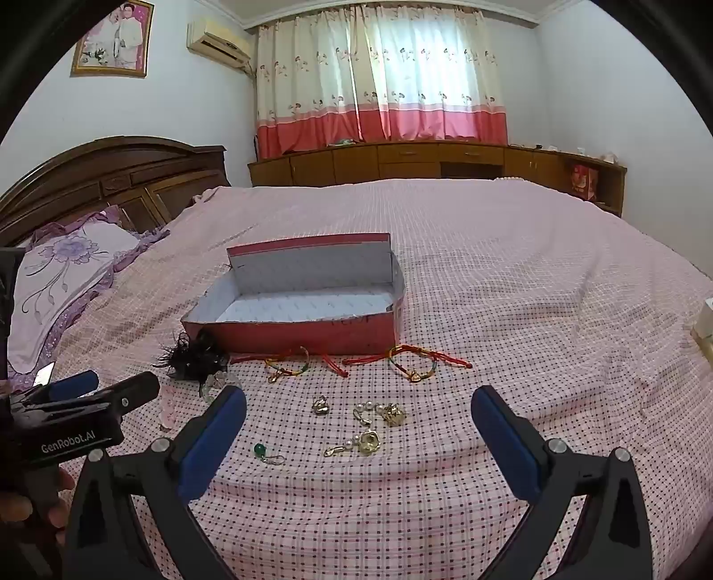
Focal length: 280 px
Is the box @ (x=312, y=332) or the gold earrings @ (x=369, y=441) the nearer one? The gold earrings
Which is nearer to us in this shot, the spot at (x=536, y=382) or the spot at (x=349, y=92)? The spot at (x=536, y=382)
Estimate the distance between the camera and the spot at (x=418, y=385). 9.6 inches
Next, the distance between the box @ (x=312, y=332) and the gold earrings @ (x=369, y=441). 5.0 inches
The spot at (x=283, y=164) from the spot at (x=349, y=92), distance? 36.6 inches
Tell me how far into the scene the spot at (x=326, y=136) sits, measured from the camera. 82.1 inches
